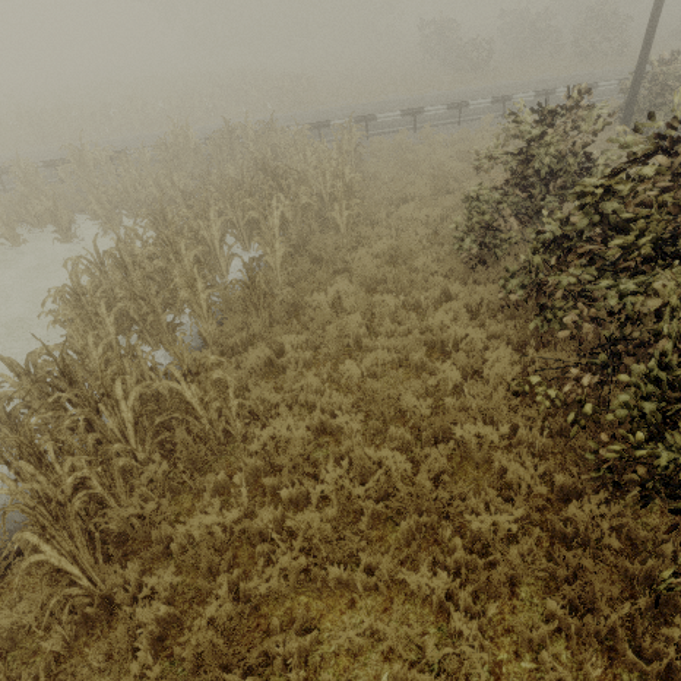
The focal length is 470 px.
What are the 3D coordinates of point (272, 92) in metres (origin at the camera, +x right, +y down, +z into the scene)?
(-4.23, -15.60, 28.56)

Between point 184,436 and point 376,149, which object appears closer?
point 184,436

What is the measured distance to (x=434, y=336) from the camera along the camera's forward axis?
7609 millimetres

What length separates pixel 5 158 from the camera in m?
21.8

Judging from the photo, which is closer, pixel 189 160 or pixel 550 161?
pixel 550 161

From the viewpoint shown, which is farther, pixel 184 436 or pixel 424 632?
pixel 184 436

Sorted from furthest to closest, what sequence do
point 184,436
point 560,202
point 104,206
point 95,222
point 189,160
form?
point 189,160, point 95,222, point 104,206, point 560,202, point 184,436

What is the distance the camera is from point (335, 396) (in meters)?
6.79

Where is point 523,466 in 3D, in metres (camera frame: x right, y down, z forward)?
(2.19, 1.49, 5.61)

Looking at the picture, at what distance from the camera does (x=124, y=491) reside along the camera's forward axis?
5301mm

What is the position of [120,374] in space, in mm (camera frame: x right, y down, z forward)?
(-2726, 409, 5918)

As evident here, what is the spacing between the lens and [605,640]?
14.1 ft

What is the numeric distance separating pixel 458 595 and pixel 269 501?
224 cm

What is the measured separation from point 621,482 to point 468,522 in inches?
65.3

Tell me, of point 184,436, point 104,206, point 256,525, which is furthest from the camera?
point 104,206

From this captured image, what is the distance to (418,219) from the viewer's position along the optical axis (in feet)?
37.0

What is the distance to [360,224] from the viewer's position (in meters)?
10.9

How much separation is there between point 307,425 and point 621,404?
12.7 feet

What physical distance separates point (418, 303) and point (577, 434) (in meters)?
3.84

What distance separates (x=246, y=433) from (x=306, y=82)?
1041 inches

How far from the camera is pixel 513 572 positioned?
183 inches

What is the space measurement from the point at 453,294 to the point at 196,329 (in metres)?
5.02

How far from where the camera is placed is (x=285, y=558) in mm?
4506
